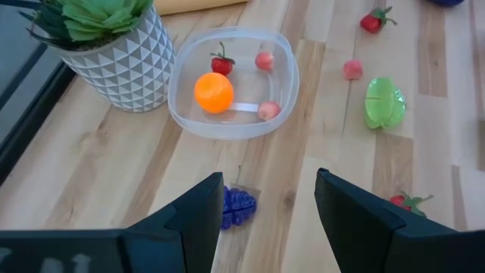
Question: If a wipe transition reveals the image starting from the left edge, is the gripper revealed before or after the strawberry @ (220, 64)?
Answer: After

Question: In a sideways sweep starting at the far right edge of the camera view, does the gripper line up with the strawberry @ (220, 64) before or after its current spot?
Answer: After

